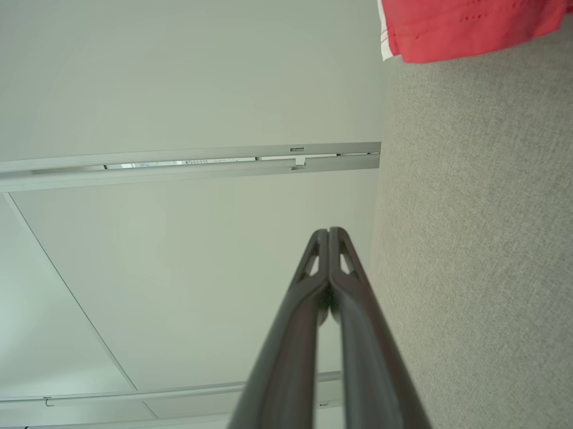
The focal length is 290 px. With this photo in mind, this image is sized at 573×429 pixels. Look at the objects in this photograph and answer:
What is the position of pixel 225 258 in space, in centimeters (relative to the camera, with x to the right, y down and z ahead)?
(-17.7, 12.9, 88.8)

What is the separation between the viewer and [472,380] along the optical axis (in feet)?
0.683

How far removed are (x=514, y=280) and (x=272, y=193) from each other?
664mm

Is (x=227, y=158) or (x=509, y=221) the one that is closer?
(x=509, y=221)

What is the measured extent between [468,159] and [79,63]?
771 mm

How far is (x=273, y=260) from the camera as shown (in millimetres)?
905

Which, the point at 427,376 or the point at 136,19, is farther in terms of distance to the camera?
the point at 136,19

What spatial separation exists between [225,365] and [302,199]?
73.8 centimetres

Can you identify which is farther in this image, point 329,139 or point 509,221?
point 329,139

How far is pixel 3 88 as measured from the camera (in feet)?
2.133

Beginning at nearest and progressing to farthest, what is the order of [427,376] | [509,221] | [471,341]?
[509,221] → [471,341] → [427,376]

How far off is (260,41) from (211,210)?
0.428 m

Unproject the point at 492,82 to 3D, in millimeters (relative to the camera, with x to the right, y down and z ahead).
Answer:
(131, -85, 172)

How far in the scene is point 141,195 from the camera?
0.782 metres

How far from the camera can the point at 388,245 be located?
390mm

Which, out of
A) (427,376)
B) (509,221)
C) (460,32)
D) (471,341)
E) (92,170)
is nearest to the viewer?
(460,32)

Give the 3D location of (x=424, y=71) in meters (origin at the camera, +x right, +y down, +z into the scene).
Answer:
(0.132, -0.138, 0.267)

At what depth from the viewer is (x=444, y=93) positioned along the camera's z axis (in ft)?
0.767

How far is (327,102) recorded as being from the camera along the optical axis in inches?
27.71

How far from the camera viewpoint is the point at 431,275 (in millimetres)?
266

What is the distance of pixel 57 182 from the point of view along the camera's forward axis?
753 mm

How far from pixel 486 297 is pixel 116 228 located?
2.836 feet

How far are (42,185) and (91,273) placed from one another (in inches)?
10.80
